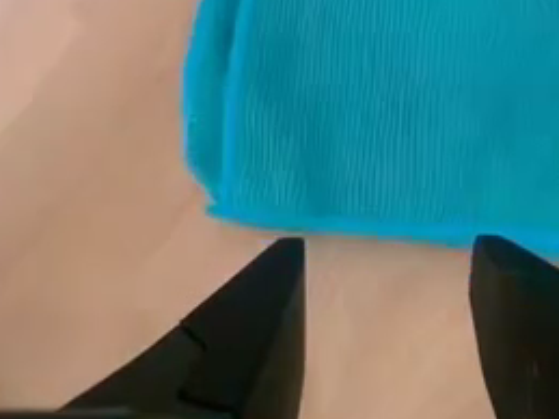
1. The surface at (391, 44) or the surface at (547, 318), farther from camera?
The surface at (391, 44).
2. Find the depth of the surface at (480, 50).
20.6 cm.
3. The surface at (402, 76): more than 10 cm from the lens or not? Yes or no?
Yes.
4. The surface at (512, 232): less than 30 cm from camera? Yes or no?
Yes.
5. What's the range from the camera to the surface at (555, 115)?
19.7 cm.
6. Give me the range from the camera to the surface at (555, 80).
19.7 cm.
